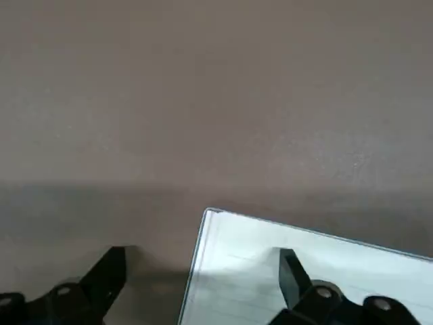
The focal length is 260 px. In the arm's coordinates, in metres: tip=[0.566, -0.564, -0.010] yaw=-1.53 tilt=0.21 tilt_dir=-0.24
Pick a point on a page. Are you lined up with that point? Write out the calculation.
Page: pixel (318, 271)
Going straight down, the gripper lands at: (203, 251)
Gap right in the image ≈ 0.062 m
Gap up in the image ≈ -0.007 m
Image right, in the arm's axes = (cos(yaw), sin(yaw)) = (cos(-1.53), sin(-1.53)) = (0.041, -0.999)
Image up, in the arm's axes = (-sin(yaw), cos(yaw)) = (0.999, 0.041)
Move = gap right × image right + gap up × image up = 0.062 × (0.041, -0.999) + (-0.007) × (0.999, 0.041) = (-0.004, -0.062) m
Target = tip + move = (0.566, -0.564) + (-0.004, -0.062) = (0.562, -0.626) m
Distance to move = √((-0.004)² + (-0.062)²) = 0.062 m
Lined up (within 0.02 m)? 0.062 ≥ 0.02, so no
